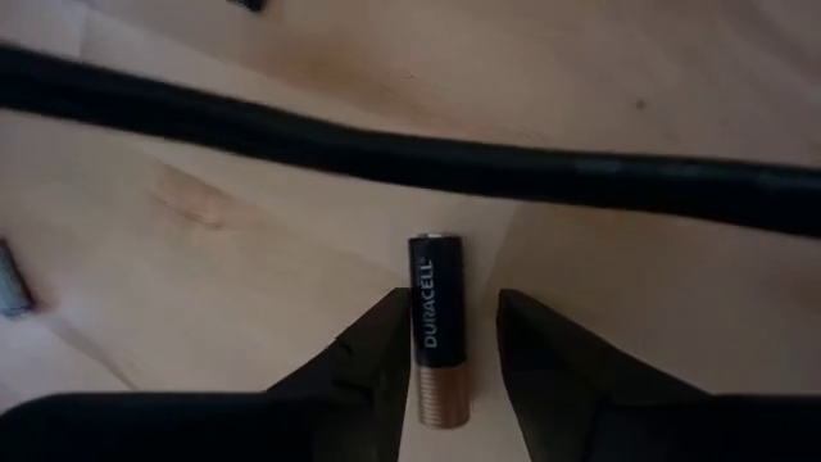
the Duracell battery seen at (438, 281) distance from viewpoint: 8.8cm
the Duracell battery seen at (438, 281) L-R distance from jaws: 0.5cm to the left
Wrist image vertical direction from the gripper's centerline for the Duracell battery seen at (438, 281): up
